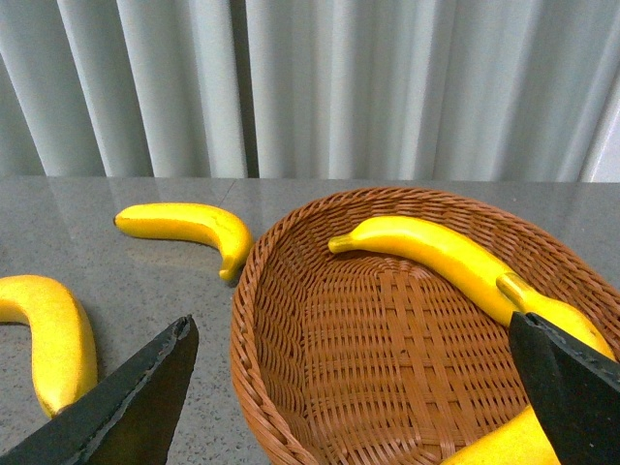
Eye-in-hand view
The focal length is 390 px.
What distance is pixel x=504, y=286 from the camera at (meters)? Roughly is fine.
0.29
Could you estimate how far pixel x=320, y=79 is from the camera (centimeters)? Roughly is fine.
58
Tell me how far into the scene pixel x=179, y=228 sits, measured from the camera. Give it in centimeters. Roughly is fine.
43
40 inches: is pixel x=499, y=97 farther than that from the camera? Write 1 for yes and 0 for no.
0
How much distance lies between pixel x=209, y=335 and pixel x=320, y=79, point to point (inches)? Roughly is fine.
17
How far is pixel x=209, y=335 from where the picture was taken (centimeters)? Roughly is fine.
32
